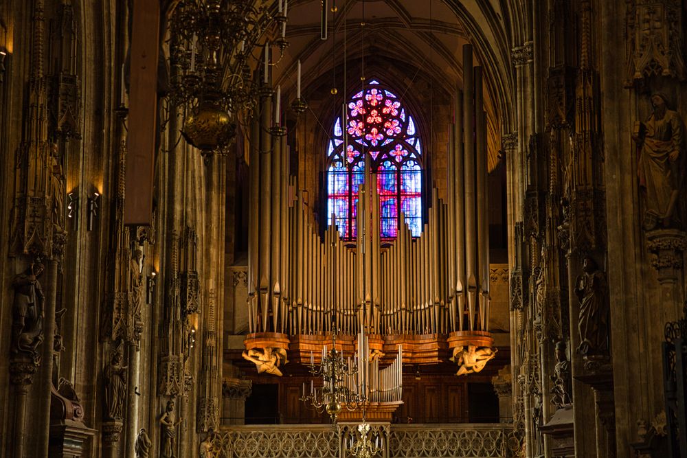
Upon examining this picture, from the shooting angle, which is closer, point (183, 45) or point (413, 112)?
point (183, 45)

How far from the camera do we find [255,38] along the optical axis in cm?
1293

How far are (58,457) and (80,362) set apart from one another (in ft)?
8.27

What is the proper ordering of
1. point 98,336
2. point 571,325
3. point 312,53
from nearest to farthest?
point 571,325, point 98,336, point 312,53

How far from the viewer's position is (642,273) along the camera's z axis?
39.7 ft

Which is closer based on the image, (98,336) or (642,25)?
(642,25)

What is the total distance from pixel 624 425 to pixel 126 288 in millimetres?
9405

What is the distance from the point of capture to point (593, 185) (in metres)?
13.9

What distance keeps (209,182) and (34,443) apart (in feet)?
50.8

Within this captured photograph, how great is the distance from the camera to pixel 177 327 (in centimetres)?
2322

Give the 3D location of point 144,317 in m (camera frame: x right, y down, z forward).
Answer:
(-3.68, 1.64, 21.92)

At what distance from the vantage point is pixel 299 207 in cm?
3045

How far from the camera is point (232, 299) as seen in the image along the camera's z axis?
30828 millimetres

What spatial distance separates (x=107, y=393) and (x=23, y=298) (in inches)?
172

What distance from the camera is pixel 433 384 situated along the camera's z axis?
107ft

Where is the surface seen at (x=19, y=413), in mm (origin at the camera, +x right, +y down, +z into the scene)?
(-3822, 2181, 13977)

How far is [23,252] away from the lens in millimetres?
14227

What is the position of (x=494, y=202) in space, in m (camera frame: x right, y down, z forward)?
(4.32, -0.74, 33.75)

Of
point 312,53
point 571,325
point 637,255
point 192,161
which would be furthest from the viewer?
point 312,53

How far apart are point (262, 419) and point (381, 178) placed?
26.8 feet

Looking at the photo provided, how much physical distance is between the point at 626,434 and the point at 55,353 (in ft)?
25.6

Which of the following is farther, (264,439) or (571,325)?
(264,439)

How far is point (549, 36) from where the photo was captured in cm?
1692
